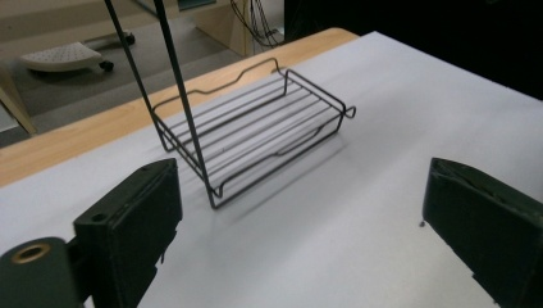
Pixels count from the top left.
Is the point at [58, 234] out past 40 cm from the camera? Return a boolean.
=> False
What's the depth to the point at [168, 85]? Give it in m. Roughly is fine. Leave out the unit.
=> 1.51
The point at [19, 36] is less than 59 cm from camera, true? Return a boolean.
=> False
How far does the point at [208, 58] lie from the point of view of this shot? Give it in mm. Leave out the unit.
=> 1718
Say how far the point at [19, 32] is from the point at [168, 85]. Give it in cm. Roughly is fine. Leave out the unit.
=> 61
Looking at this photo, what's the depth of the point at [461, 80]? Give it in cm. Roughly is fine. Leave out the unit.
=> 48
